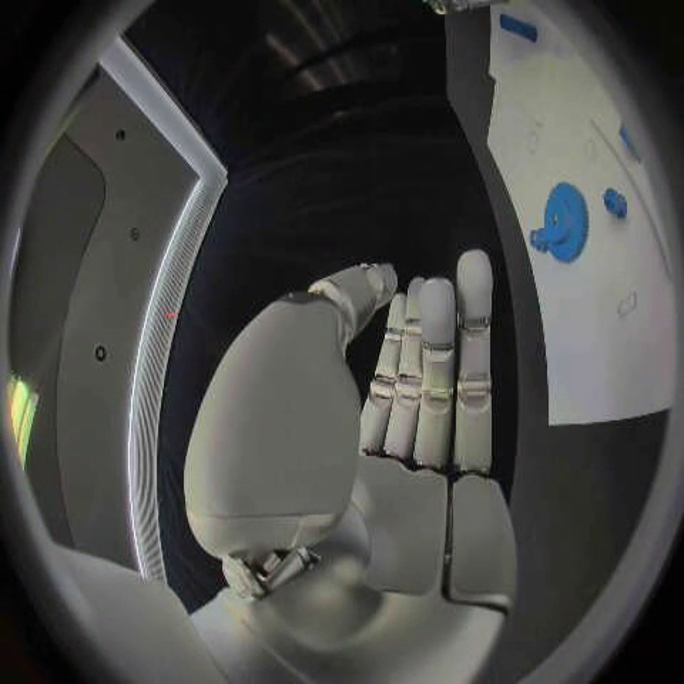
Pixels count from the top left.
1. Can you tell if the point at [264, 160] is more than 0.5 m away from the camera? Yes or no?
Yes.
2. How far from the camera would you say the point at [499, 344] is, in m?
Approx. 0.256 m.
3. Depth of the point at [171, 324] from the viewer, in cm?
Approx. 115.3 cm.
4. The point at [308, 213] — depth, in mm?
Approx. 716 mm.
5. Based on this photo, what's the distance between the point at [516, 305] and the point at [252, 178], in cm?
Approx. 142.6 cm.
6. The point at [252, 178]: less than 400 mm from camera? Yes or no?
No.
